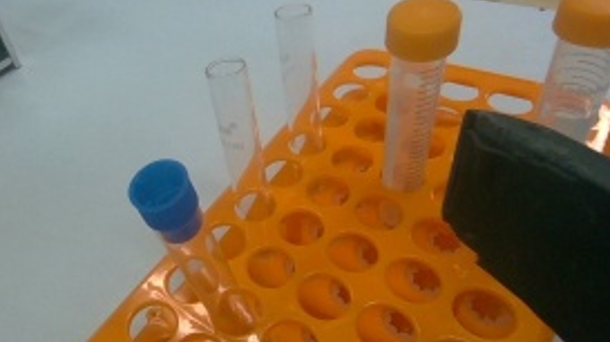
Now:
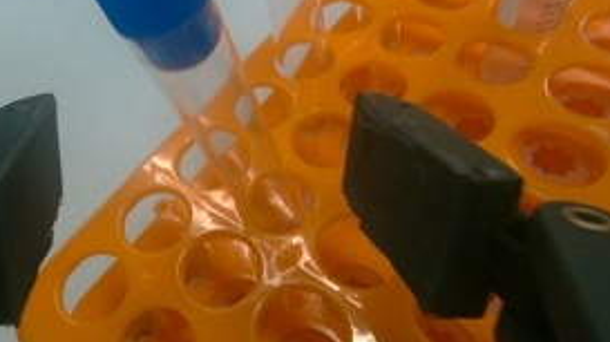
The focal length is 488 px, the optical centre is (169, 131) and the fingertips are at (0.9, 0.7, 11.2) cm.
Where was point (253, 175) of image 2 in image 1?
[221, 290]
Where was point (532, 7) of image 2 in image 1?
[400, 175]
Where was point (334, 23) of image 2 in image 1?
[273, 176]
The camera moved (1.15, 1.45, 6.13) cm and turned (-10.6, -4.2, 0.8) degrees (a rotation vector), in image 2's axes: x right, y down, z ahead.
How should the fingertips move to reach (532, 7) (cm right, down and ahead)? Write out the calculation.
Match in image 1: (400, 175)
Lens distortion: small
Without the rotation = (400, 175) rotated by (10.6, 4.2, -0.8) degrees = (446, 81)
Parallax in x = 446 - 532 = -86 px
Pixels from centre = 446 - 169 = 277 px
Depth = (focal length * move right - pixels from centre * move ahead) / parallax = (488 * 1.15 - 277 * 6.13) / (-86) = (561.2 - 1698.01) / (-86) = -1136.81 / (-86) = 13.2 cm
Right of the camera = (x - centre x) * depth / focal length = (532 - 169) * 13.2 / 488 = 9.8 cm
Down from the camera = (y - centre y) * depth / focal length = (7 - 131) * 13.2 / 488 = -3.4 cm
Offset = (right, down, depth) - fingertips = (9.8, -3.4, 13.2) - (0.9, 0.7, 11.2) = (8.9, -4.1, 2.0) cm
Between the fingers? no
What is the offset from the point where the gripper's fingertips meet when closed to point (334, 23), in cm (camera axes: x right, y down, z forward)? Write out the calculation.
Match in image 1: (273, 176)
Lens distortion: small
Without the rotation = (273, 176) rotated by (10.6, 4.2, -0.8) degrees = (311, 84)
Parallax in y = 84 - 23 = 61 px
Pixels from centre = 84 - 131 = -47 px
Depth = (focal length * move down - pixels from centre * move ahead) / parallax = (488 * 1.45 - (-47) * 6.13) / 61 = (707.6 - (-288.11)) / 61 = 995.71 / 61 = 16.3 cm
Right of the camera = (x - centre x) * depth / focal length = (334 - 169) * 16.3 / 488 = 5.5 cm
Down from the camera = (y - centre y) * depth / focal length = (23 - 131) * 16.3 / 488 = -3.6 cm
Offset = (right, down, depth) - fingertips = (5.5, -3.6, 16.3) - (0.9, 0.7, 11.2) = (4.6, -4.3, 5.1) cm
Between the fingers? no
